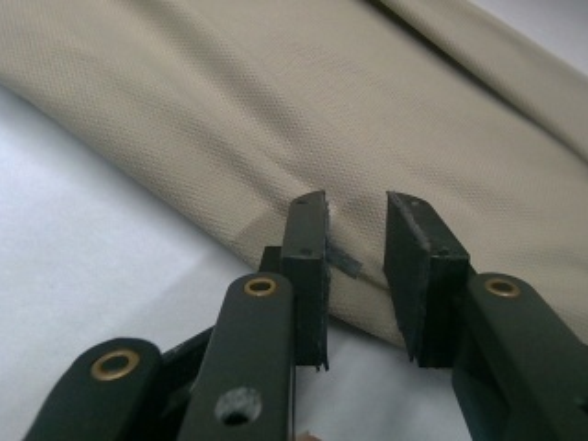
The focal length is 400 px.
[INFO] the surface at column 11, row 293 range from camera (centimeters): 11.0
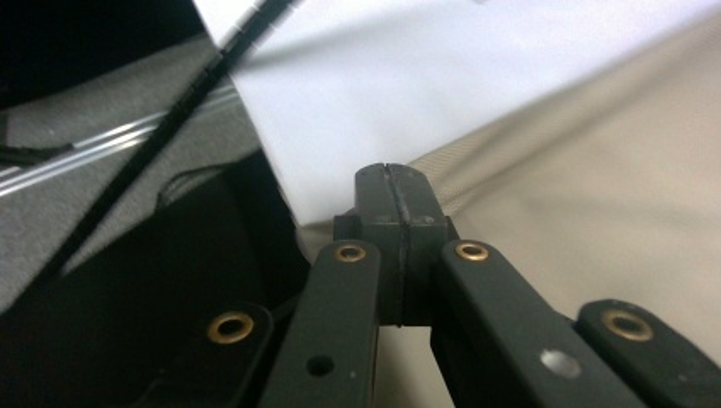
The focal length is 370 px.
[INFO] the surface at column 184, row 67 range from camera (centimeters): 115.6
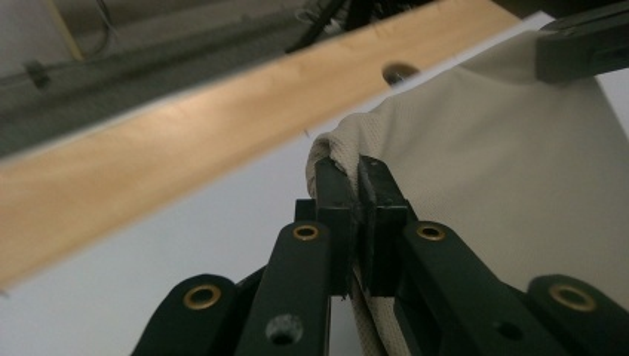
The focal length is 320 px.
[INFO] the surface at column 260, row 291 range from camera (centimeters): 5.7
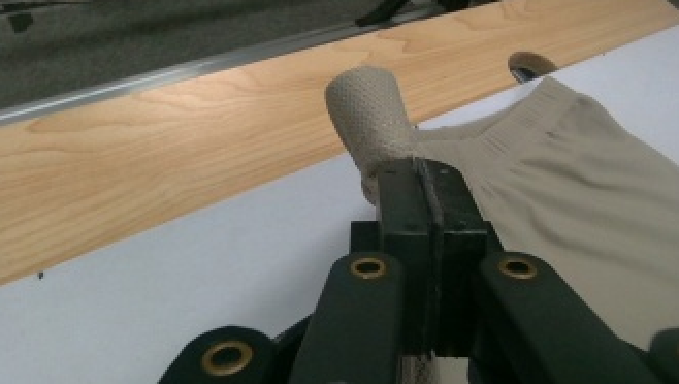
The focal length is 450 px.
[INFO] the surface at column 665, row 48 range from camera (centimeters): 37.2
